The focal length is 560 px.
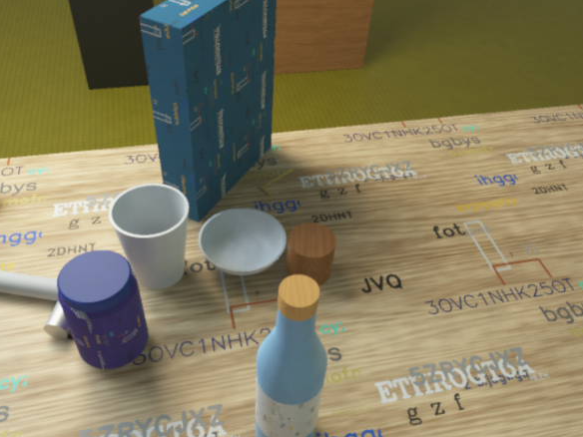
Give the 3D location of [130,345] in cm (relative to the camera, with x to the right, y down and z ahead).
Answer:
(-17.0, 13.4, 59.4)

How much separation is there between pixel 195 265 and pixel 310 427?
0.918 feet

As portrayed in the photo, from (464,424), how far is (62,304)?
427mm

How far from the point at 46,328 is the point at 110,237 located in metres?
0.16

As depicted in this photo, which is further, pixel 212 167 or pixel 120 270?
pixel 212 167

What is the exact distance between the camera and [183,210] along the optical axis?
665 millimetres

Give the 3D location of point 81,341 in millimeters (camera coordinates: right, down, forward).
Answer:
(-214, 126, 575)

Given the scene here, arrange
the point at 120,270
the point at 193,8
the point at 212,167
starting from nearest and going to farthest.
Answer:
the point at 120,270 < the point at 193,8 < the point at 212,167

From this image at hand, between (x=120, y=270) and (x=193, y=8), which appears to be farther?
(x=193, y=8)

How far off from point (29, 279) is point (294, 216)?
1.144ft

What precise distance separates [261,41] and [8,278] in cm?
42.9

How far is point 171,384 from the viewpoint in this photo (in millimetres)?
603

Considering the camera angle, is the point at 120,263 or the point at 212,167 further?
the point at 212,167

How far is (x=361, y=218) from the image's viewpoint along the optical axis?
31.57 inches

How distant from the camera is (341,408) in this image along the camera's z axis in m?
0.59

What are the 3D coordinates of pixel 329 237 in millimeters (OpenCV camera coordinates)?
(47, 24, 693)

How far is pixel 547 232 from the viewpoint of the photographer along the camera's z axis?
801mm

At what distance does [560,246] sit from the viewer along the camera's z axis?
0.78 m

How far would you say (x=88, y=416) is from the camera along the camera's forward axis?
22.54 inches

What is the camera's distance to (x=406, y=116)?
7.408 ft

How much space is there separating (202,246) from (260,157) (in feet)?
0.76

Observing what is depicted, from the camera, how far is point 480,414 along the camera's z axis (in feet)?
1.96

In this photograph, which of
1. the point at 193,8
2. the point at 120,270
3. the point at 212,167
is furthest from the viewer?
the point at 212,167
